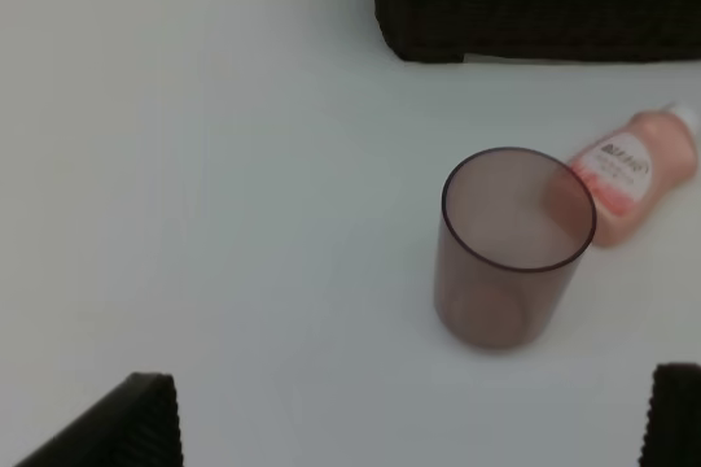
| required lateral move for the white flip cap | right |
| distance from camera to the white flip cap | 47.3 cm |
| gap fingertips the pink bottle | 35.2 cm |
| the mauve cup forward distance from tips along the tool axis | 24.5 cm |
